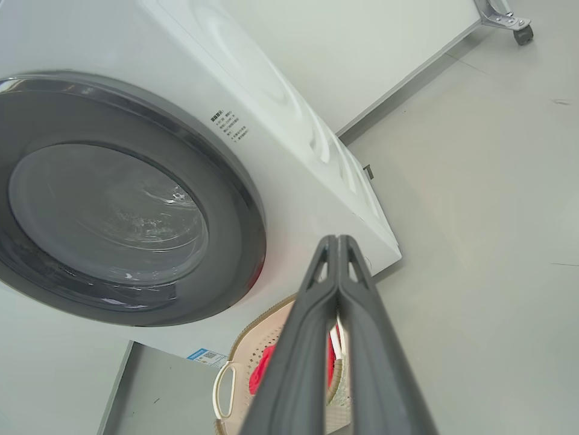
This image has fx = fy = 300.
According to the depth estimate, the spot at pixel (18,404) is 96 cm from the camera.
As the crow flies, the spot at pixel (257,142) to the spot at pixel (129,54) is 18 cm.
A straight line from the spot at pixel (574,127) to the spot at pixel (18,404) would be 168 cm long.
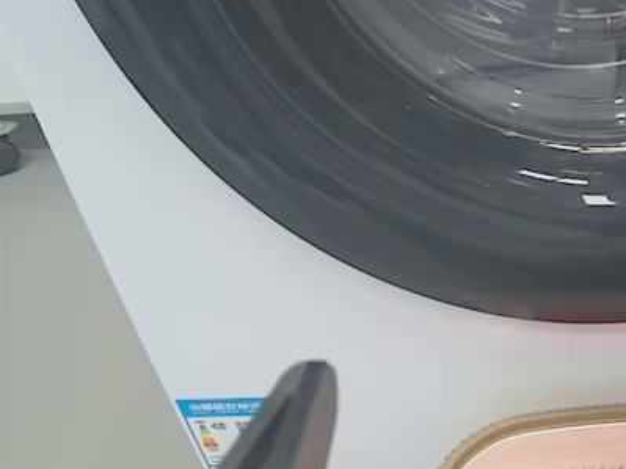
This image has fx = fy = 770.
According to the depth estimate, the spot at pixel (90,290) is 94 cm from the camera.
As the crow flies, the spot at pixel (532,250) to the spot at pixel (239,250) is 17 cm.
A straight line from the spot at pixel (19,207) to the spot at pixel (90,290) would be 27 cm long.
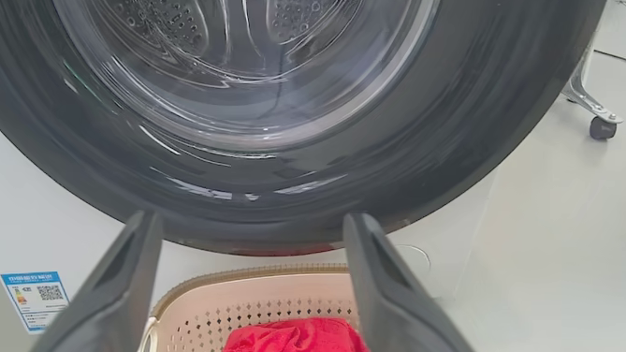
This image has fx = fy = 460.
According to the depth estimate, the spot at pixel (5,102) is 35 cm from the camera.
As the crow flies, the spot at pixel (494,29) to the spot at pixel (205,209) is 29 cm.
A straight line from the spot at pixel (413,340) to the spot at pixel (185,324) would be 48 cm long.
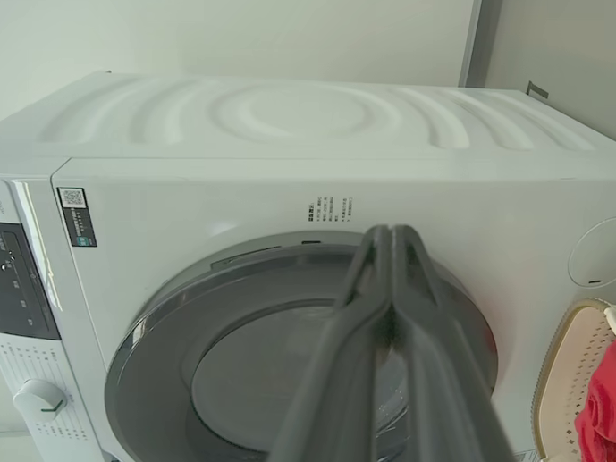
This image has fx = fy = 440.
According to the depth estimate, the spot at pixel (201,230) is 45 cm from the camera.
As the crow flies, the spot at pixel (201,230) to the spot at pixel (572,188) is 39 cm.
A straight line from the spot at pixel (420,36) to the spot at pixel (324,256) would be 70 cm long.
